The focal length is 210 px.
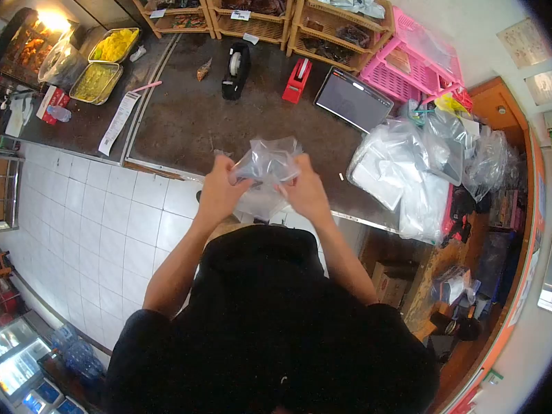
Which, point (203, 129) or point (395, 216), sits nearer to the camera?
point (203, 129)

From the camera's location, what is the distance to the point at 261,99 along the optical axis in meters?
0.694

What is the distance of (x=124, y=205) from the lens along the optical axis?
1.404 m

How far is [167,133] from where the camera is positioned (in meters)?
0.657

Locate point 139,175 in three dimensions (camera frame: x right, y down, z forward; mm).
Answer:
(-1077, -253, 1428)

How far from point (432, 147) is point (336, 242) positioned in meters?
0.686

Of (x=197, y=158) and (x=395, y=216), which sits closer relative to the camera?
(x=197, y=158)

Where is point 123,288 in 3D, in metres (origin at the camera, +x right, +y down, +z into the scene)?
(-1.315, 0.723, 1.401)

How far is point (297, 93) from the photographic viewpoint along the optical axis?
0.681 meters

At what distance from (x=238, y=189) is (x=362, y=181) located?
0.500 metres

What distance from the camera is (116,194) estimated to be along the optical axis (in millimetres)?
1379

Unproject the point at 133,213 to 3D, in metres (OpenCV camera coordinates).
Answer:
(-1.125, 0.056, 1.419)

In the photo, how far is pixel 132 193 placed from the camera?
4.588ft

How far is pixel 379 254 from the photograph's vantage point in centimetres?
100.7

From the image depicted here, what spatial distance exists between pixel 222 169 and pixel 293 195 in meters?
0.144

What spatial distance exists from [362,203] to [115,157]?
95.1 centimetres

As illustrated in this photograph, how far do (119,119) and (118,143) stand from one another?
9.9cm

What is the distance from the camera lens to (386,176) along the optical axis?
0.709 meters

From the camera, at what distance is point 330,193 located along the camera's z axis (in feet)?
2.370

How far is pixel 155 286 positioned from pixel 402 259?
956mm
